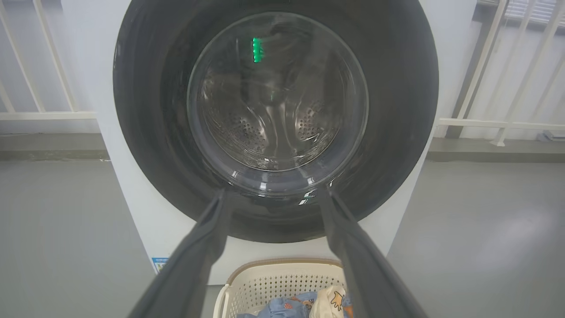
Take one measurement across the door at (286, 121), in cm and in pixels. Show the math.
True size ≈ 48.5 cm
Edges: (119, 121), (433, 121)
Size in the image = 433 - 119 = 314 px
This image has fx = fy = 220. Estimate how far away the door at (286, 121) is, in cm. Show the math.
Distance from the camera = focal length · true size / size in the image = 220 · 48.5 / 314 = 34.0 cm
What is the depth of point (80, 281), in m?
0.57
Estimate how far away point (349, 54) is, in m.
0.32
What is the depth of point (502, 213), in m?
0.91
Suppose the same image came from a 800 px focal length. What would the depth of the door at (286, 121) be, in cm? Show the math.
Distance from the camera = focal length · true size / size in the image = 800 · 48.5 / 314 = 123.6 cm
